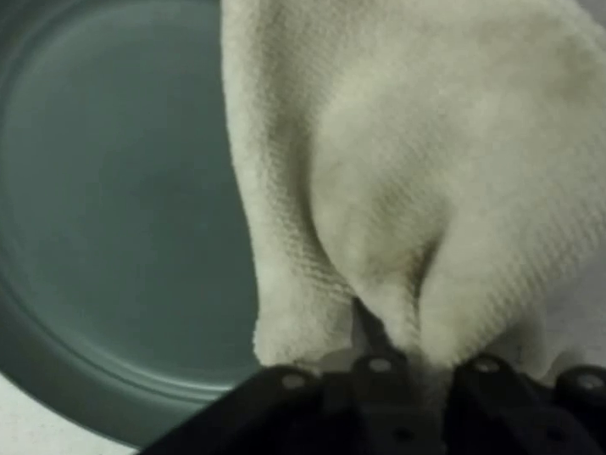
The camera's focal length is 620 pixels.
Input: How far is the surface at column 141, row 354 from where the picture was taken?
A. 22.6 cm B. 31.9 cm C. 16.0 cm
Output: B.
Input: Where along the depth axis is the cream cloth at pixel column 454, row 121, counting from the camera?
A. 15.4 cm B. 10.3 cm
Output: A.
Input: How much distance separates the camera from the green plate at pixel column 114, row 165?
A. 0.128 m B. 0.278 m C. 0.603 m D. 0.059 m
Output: B.
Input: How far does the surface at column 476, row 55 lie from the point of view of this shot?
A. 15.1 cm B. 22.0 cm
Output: A.
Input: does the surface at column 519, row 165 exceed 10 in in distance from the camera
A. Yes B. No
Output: B.
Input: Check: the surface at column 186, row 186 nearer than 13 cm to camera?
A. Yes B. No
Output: B.
